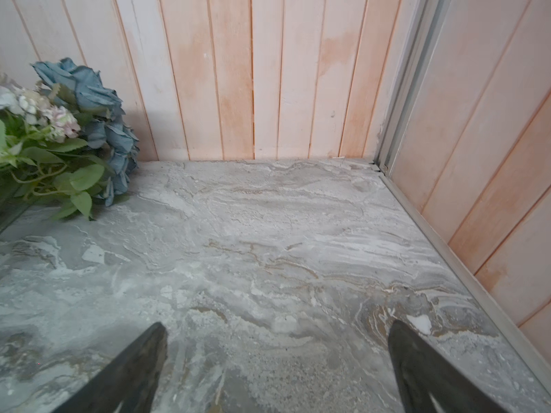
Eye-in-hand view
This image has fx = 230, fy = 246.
In this photo, of pixel 11,86 and pixel 172,331, the more distant one is pixel 11,86.
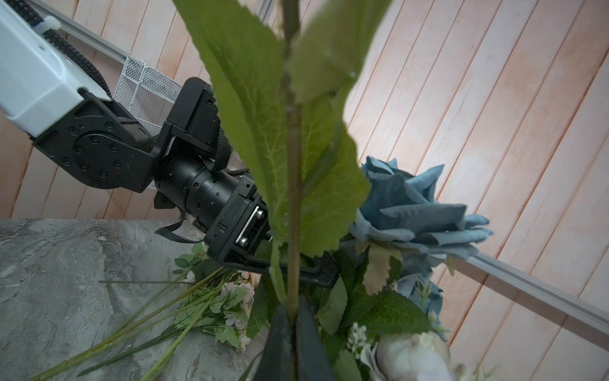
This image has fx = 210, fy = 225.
In this photo, of pixel 387,264 and pixel 487,309, the more distant one is pixel 487,309.
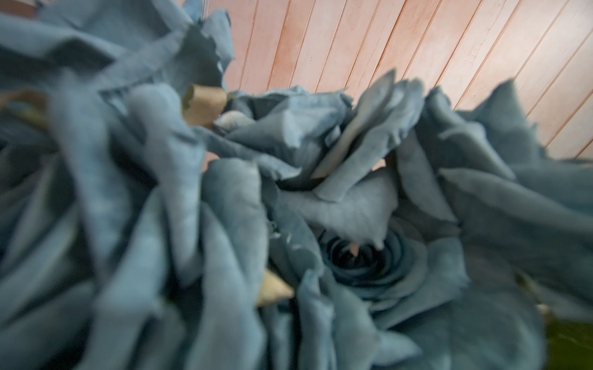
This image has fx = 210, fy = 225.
In this photo, of pixel 475,66 and pixel 389,78, the more distant one is pixel 475,66.
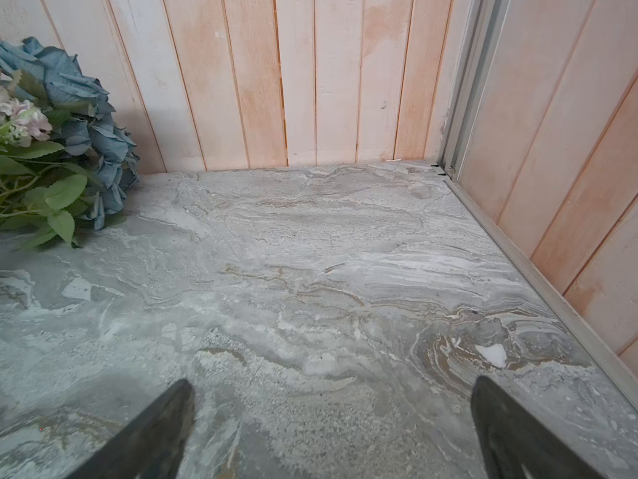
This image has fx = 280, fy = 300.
In this photo, of pixel 543,331 and pixel 215,199, the more distant one is pixel 215,199.
